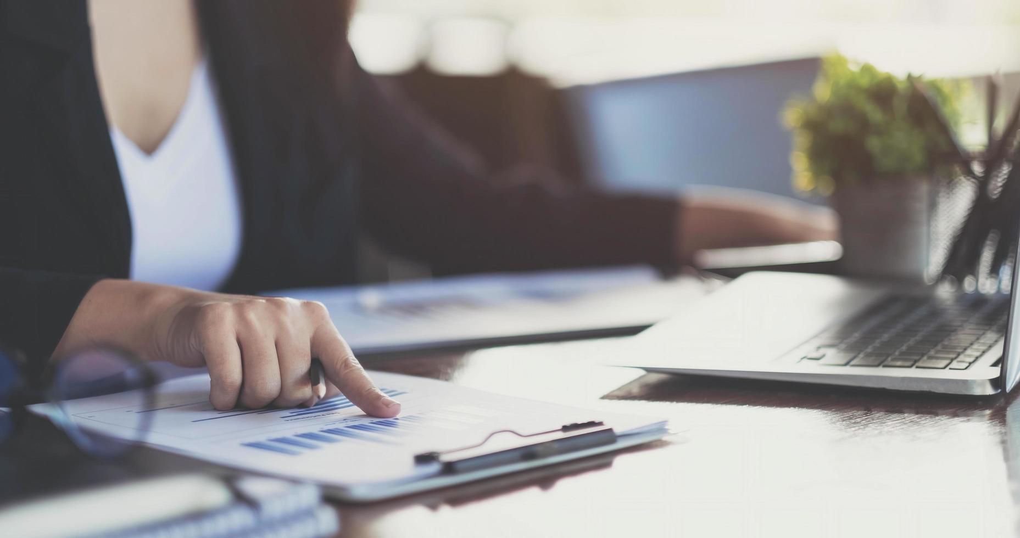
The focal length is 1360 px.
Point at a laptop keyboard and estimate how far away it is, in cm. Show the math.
Pixel: (913, 334)
Endpoints: (798, 348), (1005, 320)
Size in pixels = sqrt((1005 - 798)^2 + (348 - 320)^2) = 209 px
Real size ≈ 11.7 cm
Distance from the camera = focal length * real size / size in pixels = 1360 * 11.7 / 209 = 76.1 cm
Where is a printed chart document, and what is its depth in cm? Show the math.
Pixel: (348, 433)
Endpoints: (32, 408), (664, 433)
Size in pixels = sqrt((664 - 32)^2 + (433 - 408)^2) = 632 px
Real size ≈ 28.1 cm
Distance from the camera = focal length * real size / size in pixels = 1360 * 28.1 / 632 = 60.5 cm
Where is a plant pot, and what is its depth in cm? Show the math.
Pixel: (887, 228)
Endpoints: (878, 179), (897, 279)
Size in pixels = sqrt((897 - 878)^2 + (279 - 179)^2) = 102 px
Real size ≈ 8.0 cm
Distance from the camera = focal length * real size / size in pixels = 1360 * 8.0 / 102 = 106.7 cm
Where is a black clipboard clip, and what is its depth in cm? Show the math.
Pixel: (522, 447)
Endpoints: (414, 461), (614, 431)
Size in pixels = sqrt((614 - 414)^2 + (461 - 431)^2) = 202 px
Real size ≈ 8.4 cm
Distance from the camera = focal length * real size / size in pixels = 1360 * 8.4 / 202 = 56.6 cm
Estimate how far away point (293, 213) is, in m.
1.154
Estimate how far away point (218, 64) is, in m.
1.091
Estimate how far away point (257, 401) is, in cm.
64.4
